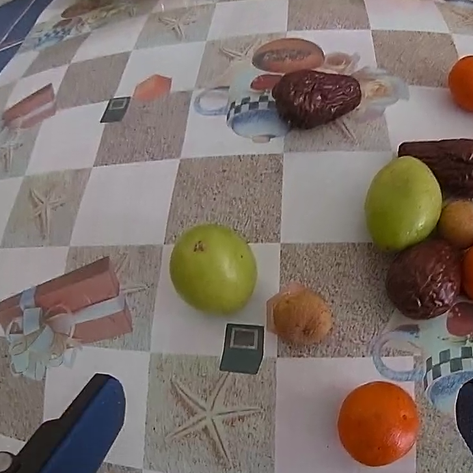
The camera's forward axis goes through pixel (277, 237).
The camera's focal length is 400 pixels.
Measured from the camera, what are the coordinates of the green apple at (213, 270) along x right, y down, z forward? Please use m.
-0.030, 0.004, 0.162
